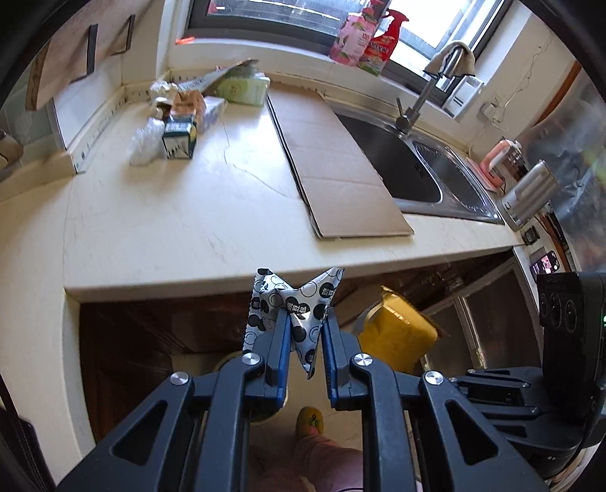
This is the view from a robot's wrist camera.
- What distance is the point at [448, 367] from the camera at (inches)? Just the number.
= 32.9
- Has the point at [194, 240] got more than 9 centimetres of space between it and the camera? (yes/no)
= Yes.
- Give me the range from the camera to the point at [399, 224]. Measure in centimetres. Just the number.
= 33.3
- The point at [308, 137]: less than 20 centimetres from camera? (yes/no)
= No.
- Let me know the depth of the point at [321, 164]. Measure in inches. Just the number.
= 13.8
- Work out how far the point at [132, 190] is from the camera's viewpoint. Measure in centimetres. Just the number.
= 23.2
